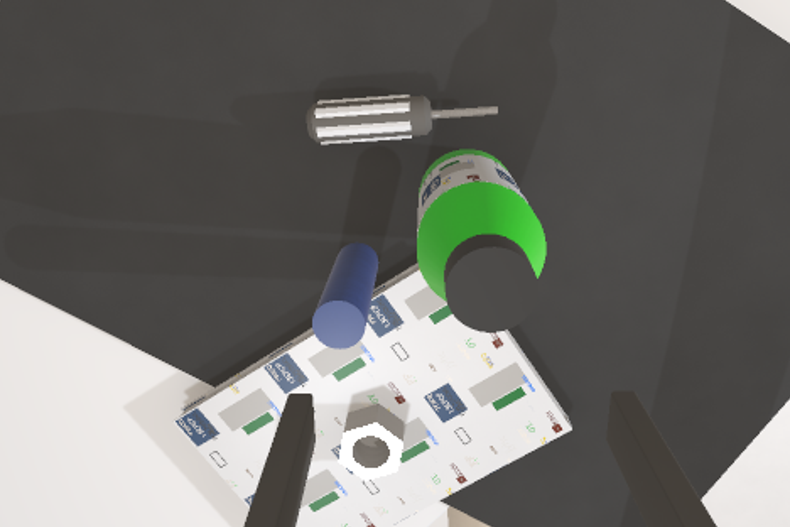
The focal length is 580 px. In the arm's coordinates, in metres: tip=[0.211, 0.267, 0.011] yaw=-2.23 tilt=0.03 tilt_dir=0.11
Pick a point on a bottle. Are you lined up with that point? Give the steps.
Bottle: pixel (478, 240)
Going straight down, the gripper lands at: (449, 295)
Offset right in the picture ≈ 0.009 m
Offset up in the picture ≈ 0.016 m
Picture right, in the arm's axes = (cos(yaw), sin(yaw)) = (cos(-2.23), sin(-2.23)) = (-0.612, -0.790)
Picture up, in the arm's axes = (-sin(yaw), cos(yaw)) = (0.790, -0.612)
Move = offset right × picture right + offset up × picture up = 0.009 × (-0.612, -0.790) + 0.016 × (0.790, -0.612) = (0.007, -0.017) m
Target = tip + move = (0.211, 0.267) + (0.007, -0.017) = (0.218, 0.250) m
Length of the move = √(0.007² + (-0.017)²) = 0.018 m
Lined up (within 0.02 m)? 0.018 < 0.02, so yes
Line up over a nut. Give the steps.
Nut: pixel (370, 455)
Going straight down, the gripper lands at: (449, 295)
Offset right in the picture ≈ -0.039 m
Offset up in the picture ≈ -0.140 m
Picture right, in the arm's axes = (cos(yaw), sin(yaw)) = (cos(-2.23), sin(-2.23)) = (-0.612, -0.790)
Picture up, in the arm's axes = (-sin(yaw), cos(yaw)) = (0.790, -0.612)
Move = offset right × picture right + offset up × picture up = -0.039 × (-0.612, -0.790) + (-0.140) × (0.790, -0.612) = (-0.087, 0.116) m
Target = tip + move = (0.211, 0.267) + (-0.087, 0.116) = (0.124, 0.383) m
Length of the move = √((-0.087)² + 0.116²) = 0.145 m
Lined up before the move (within 0.02 m)? 0.145 ≥ 0.02, so no
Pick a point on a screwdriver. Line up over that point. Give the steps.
Screwdriver: pixel (378, 119)
Going straight down, the gripper lands at: (449, 295)
Offset right in the picture ≈ -0.029 m
Offset up in the picture ≈ 0.044 m
Picture right, in the arm's axes = (cos(yaw), sin(yaw)) = (cos(-2.23), sin(-2.23)) = (-0.612, -0.790)
Picture up, in the arm's axes = (-sin(yaw), cos(yaw)) = (0.790, -0.612)
Move = offset right × picture right + offset up × picture up = -0.029 × (-0.612, -0.790) + 0.044 × (0.790, -0.612) = (0.053, -0.004) m
Target = tip + move = (0.211, 0.267) + (0.053, -0.004) = (0.264, 0.263) m
Length of the move = √(0.053² + (-0.004)²) = 0.053 m
Lined up before the move (within 0.02 m)? 0.053 ≥ 0.02, so no
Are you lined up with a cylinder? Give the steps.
Cylinder: pixel (346, 298)
Going straight down, the gripper lands at: (449, 295)
Offset right in the picture ≈ -0.041 m
Offset up in the picture ≈ -0.024 m
Picture right, in the arm's axes = (cos(yaw), sin(yaw)) = (cos(-2.23), sin(-2.23)) = (-0.612, -0.790)
Picture up, in the arm's axes = (-sin(yaw), cos(yaw)) = (0.790, -0.612)
Move = offset right × picture right + offset up × picture up = -0.041 × (-0.612, -0.790) + (-0.024) × (0.790, -0.612) = (0.006, 0.047) m
Target = tip + move = (0.211, 0.267) + (0.006, 0.047) = (0.217, 0.314) m
Length of the move = √(0.006² + 0.047²) = 0.047 m
Lined up (within 0.02 m)? 0.047 ≥ 0.02, so no
